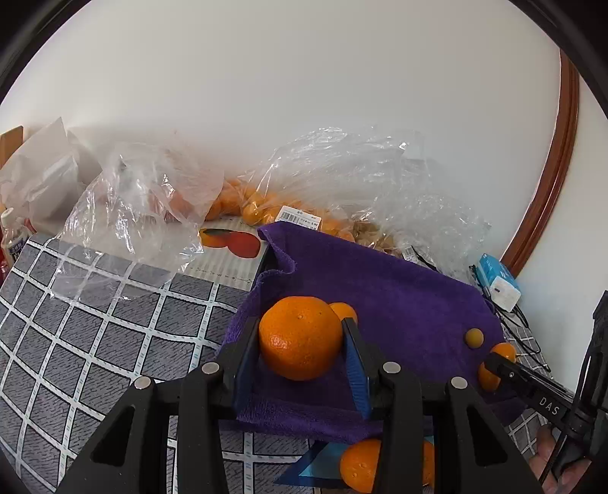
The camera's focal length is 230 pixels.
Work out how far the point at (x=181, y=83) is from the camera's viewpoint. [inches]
approx. 10.5 inches
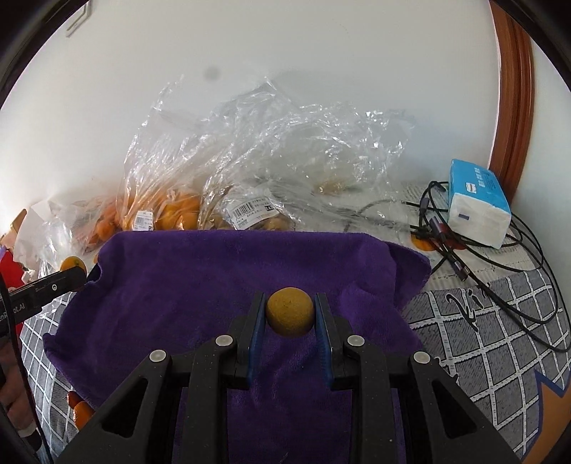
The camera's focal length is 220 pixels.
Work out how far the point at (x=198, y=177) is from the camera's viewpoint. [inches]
approx. 11.5 inches
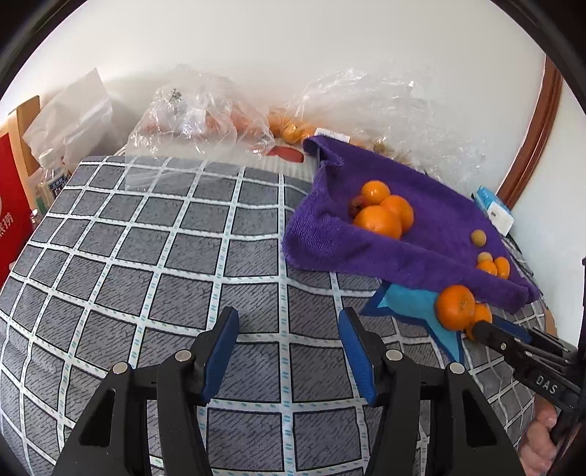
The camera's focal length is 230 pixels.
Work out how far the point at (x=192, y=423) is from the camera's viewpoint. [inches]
approx. 1.8 inches
